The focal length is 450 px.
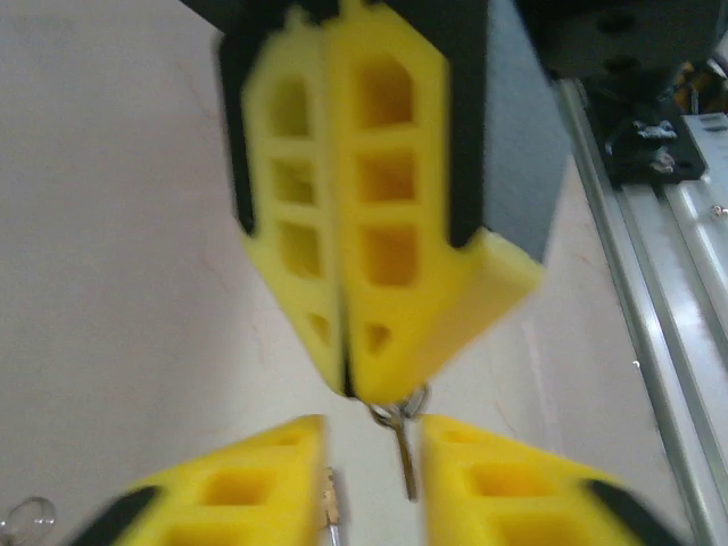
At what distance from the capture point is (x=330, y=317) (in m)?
0.080

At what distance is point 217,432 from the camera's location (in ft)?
0.781

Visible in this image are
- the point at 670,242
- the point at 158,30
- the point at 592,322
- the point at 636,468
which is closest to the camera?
the point at 636,468

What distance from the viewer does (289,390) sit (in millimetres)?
249

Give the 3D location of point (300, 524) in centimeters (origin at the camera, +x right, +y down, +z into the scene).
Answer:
(-1.0, 3.8, 6.7)

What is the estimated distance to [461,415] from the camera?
0.797ft

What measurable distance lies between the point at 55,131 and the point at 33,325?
17.5 cm

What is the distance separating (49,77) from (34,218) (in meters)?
0.161

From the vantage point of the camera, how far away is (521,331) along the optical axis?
268mm

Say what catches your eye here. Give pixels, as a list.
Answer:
- key (406, 460)

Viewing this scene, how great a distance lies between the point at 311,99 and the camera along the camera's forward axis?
2.83 inches

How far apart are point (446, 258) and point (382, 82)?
29 mm

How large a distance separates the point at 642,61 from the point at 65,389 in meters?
0.296

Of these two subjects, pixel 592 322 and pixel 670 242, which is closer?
pixel 592 322

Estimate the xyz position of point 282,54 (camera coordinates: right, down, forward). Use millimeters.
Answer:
(-14, -36, 73)

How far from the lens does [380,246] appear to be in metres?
0.074

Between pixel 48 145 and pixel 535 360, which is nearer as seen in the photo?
pixel 535 360

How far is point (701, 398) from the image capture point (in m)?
0.245
